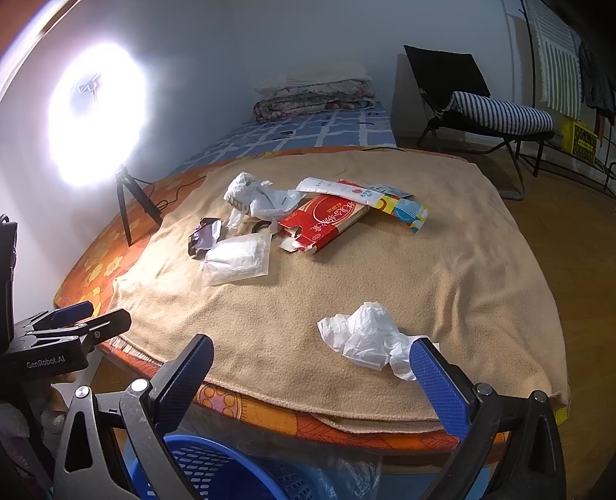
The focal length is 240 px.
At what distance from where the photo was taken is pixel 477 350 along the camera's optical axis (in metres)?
0.17

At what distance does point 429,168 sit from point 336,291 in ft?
1.15

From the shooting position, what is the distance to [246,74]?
1106 mm

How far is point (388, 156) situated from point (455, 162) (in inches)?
6.43

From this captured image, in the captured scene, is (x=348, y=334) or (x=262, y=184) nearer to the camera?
(x=348, y=334)

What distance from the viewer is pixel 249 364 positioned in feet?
0.69

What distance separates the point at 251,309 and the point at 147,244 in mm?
354

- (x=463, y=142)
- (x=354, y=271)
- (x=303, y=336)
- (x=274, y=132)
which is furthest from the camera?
(x=463, y=142)

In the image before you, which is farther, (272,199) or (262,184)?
(262,184)

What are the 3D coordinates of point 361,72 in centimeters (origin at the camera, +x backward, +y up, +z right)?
(-97.1, 110.2, 29.2)

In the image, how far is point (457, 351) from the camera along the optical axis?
0.581 ft

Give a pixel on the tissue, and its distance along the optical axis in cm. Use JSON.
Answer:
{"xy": [370, 339], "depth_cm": 17.1}

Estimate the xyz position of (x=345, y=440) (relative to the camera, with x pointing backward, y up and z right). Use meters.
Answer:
(-0.155, -0.142, 0.030)

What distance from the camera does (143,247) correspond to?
42.2 cm

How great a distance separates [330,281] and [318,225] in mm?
81

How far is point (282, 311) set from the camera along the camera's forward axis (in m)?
0.24

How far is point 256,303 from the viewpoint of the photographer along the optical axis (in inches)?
9.97

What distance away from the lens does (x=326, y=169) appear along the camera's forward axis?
453 millimetres
